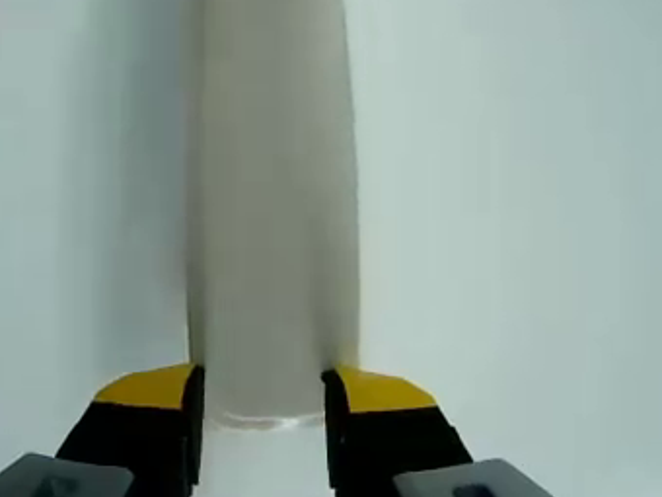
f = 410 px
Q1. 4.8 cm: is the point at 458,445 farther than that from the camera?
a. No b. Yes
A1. b. Yes

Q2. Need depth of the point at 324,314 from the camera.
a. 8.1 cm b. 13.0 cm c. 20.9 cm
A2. b. 13.0 cm

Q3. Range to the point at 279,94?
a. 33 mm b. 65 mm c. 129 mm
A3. c. 129 mm

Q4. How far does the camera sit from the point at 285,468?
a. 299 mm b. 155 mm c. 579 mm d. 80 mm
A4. b. 155 mm

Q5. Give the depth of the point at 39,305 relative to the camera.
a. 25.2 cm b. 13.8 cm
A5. b. 13.8 cm

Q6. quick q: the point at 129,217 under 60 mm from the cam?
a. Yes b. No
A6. b. No

